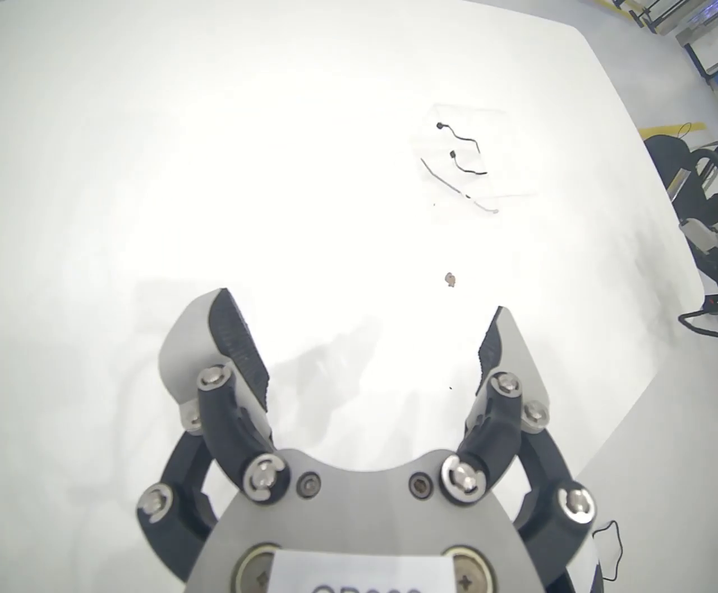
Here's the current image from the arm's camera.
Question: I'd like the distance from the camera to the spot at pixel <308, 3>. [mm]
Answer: 250 mm.

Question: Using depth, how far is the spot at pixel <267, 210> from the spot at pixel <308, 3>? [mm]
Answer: 235 mm.

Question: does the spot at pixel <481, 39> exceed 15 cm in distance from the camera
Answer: Yep.

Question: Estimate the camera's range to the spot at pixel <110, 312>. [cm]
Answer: 15.7 cm.

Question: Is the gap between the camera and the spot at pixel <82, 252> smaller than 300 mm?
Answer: Yep.

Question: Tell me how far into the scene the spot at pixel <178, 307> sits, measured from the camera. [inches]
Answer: 6.8 in.

